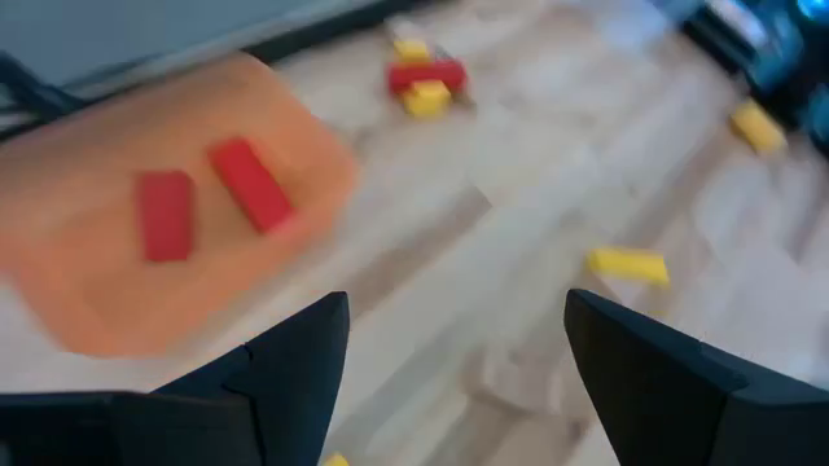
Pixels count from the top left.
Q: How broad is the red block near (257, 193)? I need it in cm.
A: My estimate is 3.0 centimeters.
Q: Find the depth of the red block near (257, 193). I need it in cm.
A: 30.6 centimeters from the camera.
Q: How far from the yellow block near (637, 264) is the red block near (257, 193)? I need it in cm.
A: ~32.9 centimeters
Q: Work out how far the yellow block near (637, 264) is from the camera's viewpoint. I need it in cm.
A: Depth: 37.8 centimeters.
